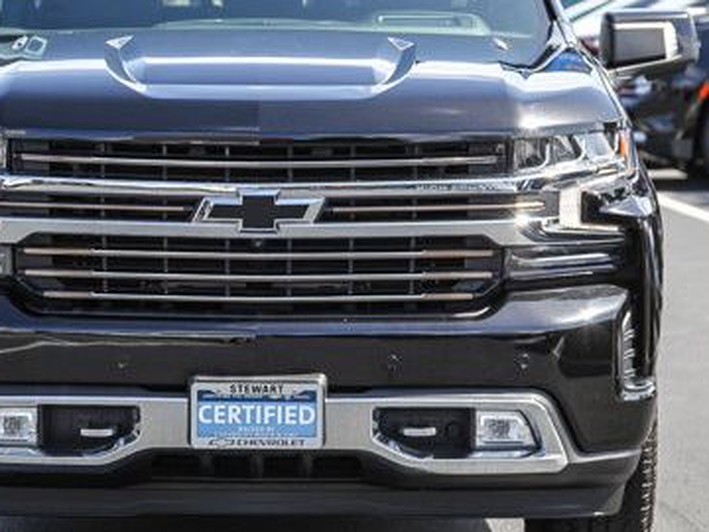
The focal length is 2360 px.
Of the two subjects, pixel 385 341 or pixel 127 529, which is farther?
pixel 127 529

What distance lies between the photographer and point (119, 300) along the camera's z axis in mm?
5604

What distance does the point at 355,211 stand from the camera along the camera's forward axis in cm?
561

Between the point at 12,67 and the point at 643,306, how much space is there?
169 cm

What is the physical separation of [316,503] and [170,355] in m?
0.51

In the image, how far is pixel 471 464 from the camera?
5603 millimetres

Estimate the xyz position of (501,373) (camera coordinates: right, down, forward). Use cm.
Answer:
(34, 25, 557)

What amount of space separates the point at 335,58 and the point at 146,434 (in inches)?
46.9

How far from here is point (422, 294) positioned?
563cm

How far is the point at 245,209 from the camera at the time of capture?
18.2 ft

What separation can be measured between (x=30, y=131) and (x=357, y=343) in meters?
0.93

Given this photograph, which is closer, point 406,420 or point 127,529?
point 406,420

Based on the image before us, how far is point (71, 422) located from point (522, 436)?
1073mm

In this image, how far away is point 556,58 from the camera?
6397 mm

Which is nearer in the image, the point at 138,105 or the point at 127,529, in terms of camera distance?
the point at 138,105

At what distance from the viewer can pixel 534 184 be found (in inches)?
224

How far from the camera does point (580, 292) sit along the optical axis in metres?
5.72

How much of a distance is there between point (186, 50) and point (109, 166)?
692 millimetres

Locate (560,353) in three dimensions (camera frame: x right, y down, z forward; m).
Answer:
(0.49, 0.21, 5.62)

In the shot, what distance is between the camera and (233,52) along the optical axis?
612 centimetres

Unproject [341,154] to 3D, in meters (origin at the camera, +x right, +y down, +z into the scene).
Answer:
(-0.03, -0.26, 5.61)
